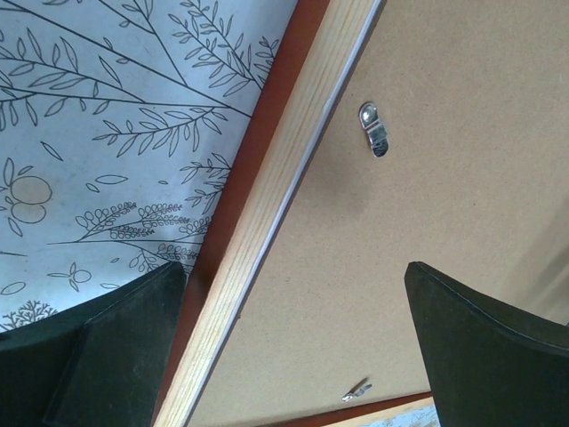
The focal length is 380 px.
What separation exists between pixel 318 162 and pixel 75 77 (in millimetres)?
85

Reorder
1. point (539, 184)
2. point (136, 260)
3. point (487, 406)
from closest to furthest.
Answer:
point (487, 406), point (136, 260), point (539, 184)

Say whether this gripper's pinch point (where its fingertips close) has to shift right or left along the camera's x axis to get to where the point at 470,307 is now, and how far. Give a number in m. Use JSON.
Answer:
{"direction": "right", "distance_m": 0.042}

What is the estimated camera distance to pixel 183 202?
0.462ft

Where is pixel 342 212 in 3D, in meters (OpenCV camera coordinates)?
(0.027, -0.001, 0.173)

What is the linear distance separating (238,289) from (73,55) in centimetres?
9.8

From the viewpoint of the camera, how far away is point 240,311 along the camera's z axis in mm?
171

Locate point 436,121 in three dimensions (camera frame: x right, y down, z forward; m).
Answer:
(0.069, -0.042, 0.171)

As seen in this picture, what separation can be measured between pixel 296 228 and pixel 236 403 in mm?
117

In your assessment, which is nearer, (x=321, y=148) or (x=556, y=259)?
(x=321, y=148)

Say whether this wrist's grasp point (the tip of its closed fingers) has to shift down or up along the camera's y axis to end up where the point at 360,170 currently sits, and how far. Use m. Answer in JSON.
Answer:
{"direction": "up", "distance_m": 0.039}

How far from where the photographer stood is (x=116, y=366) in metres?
0.095

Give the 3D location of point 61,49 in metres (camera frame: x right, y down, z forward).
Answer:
(-0.058, -0.043, 0.102)

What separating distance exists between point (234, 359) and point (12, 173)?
12.9 cm

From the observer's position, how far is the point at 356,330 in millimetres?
234

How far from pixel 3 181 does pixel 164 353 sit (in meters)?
0.070

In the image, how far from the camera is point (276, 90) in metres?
0.126

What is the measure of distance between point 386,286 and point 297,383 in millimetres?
82

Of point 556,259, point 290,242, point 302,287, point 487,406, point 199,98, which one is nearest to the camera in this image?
point 487,406

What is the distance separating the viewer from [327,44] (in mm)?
117

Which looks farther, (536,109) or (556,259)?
(556,259)

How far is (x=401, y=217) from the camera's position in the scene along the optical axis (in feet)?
0.641

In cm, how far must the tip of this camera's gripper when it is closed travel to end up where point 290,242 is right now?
2.0

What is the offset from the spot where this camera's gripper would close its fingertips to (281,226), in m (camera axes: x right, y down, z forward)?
(-0.006, -0.015, 0.009)

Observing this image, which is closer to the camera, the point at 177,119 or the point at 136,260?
the point at 177,119

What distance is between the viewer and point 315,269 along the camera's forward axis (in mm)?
185

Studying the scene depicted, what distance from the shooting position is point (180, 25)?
0.363 feet
